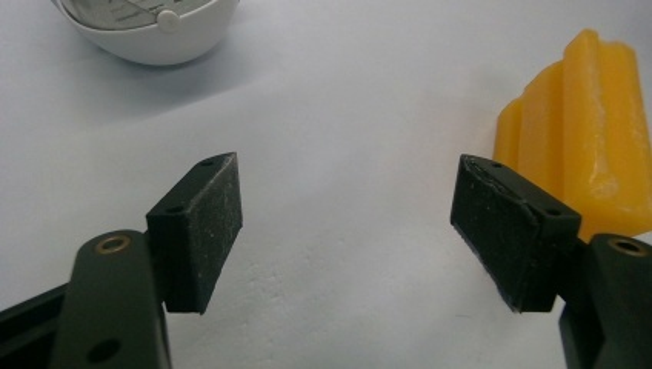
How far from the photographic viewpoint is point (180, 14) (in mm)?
165

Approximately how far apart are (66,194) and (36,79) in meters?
0.079

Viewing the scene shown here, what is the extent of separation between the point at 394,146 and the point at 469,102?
0.236ft

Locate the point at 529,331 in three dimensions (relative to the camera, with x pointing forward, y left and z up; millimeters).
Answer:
(160, -99, -71)

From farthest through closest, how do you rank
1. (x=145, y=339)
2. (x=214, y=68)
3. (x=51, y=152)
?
(x=214, y=68)
(x=51, y=152)
(x=145, y=339)

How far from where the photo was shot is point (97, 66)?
195 mm

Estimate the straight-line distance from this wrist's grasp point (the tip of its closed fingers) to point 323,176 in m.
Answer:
0.076

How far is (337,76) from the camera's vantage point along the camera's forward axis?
220mm

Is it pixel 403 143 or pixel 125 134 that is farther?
pixel 403 143

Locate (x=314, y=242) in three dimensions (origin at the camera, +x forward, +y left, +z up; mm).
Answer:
(165, 6, -28)

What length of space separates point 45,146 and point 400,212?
186mm

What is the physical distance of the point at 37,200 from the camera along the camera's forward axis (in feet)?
0.509

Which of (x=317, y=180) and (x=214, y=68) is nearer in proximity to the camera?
(x=317, y=180)

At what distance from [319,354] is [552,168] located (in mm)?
134

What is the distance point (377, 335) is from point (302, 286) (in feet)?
0.132

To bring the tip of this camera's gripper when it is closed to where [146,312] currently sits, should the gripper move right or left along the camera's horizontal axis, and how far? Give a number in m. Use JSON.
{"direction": "left", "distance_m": 0.035}

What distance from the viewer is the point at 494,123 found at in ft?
0.730

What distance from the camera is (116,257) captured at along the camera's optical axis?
69mm

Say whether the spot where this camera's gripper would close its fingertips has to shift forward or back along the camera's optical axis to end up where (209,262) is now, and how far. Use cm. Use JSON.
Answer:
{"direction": "back", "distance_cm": 2.3}

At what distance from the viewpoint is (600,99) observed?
14.7 centimetres

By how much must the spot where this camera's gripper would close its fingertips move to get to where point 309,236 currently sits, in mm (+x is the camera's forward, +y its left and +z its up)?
(59, 13, -30)

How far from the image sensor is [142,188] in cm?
16.5

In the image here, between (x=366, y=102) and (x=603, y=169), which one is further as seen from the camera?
(x=366, y=102)

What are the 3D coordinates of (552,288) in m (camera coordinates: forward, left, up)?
(0.078, -0.053, -0.024)

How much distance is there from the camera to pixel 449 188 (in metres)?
0.193

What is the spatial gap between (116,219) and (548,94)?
0.229 metres

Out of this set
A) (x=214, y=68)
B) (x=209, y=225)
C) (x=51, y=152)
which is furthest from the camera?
(x=214, y=68)
